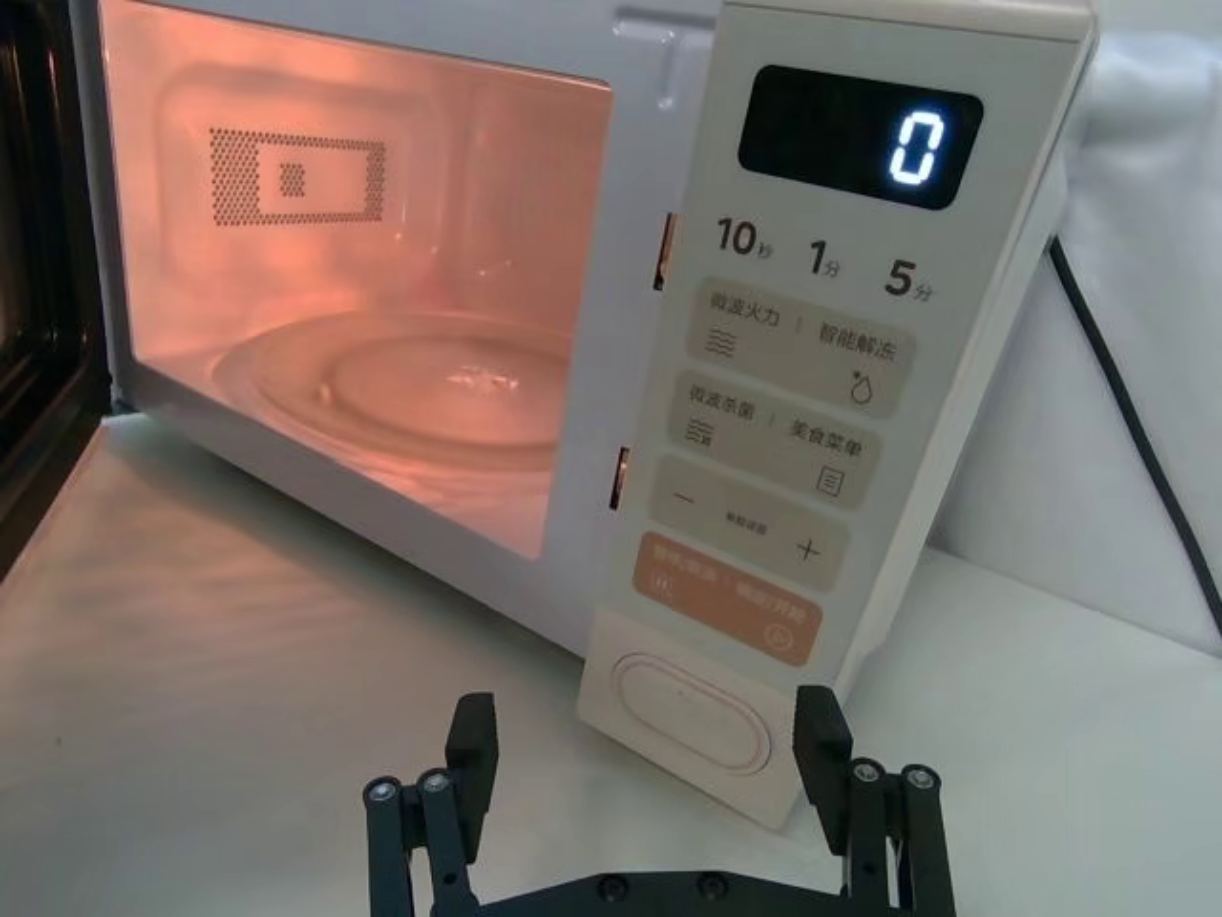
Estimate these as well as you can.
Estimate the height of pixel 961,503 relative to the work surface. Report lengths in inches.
~1.4 in

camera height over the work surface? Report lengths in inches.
~8.1 in

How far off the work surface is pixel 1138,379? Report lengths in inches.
~5.5 in

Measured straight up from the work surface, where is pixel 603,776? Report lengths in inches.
~0.0 in

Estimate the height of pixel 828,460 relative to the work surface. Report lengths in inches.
~5.5 in

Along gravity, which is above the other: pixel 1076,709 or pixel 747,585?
pixel 747,585

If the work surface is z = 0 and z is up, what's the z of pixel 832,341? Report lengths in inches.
~6.7 in

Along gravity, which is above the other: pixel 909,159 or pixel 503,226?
pixel 909,159

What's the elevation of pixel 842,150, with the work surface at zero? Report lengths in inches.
~8.4 in

